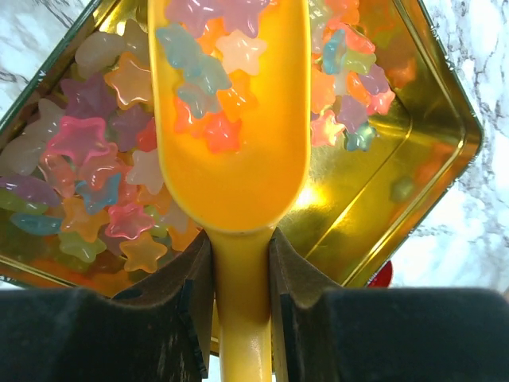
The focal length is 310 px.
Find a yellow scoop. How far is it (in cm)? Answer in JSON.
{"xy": [237, 194], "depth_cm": 12.9}
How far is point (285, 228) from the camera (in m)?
0.20
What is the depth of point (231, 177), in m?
0.13
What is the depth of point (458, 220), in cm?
27.1
